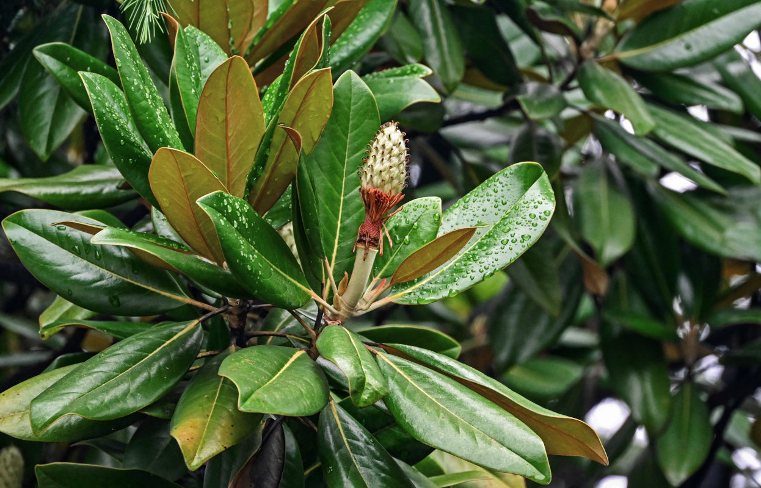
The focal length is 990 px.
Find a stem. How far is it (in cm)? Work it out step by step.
Location: (359, 277)
Endpoints: (349, 310), (371, 247)
Size in the image = sqrt((371 - 349)^2 + (310 - 247)^2) = 67 px
True size ≈ 4.3 cm
Distance = focal length * true size / size in the image = 990 * 4.3 / 67 = 63.5 cm
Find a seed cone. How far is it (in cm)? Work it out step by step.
Location: (382, 183)
Endpoints: (365, 256), (393, 121)
Size in the image = sqrt((393 - 365)^2 + (256 - 121)^2) = 138 px
True size ≈ 8.7 cm
Distance = focal length * true size / size in the image = 990 * 8.7 / 138 = 62.4 cm
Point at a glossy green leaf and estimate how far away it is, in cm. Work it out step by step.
Location: (517, 405)
Endpoints: (384, 348), (606, 457)
Size in the image = sqrt((606 - 384)^2 + (457 - 348)^2) = 247 px
True size ≈ 15.0 cm
Distance = focal length * true size / size in the image = 990 * 15.0 / 247 = 60.1 cm
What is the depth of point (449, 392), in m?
0.598
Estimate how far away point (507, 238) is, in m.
0.660
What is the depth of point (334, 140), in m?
0.654
